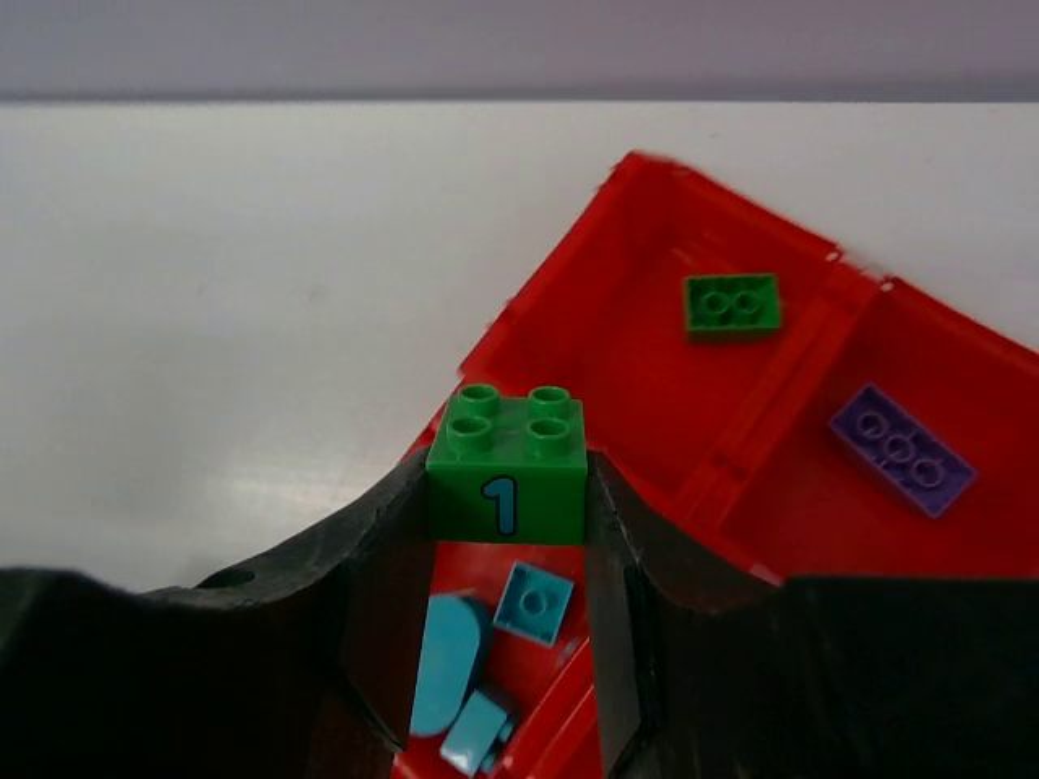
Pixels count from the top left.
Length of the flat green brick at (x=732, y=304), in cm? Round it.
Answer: 5
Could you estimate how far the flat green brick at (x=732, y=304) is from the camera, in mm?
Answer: 340
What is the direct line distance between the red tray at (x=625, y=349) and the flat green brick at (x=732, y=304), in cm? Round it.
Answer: 6
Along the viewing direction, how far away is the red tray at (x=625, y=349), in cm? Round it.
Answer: 36
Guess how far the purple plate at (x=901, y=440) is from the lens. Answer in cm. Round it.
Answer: 31
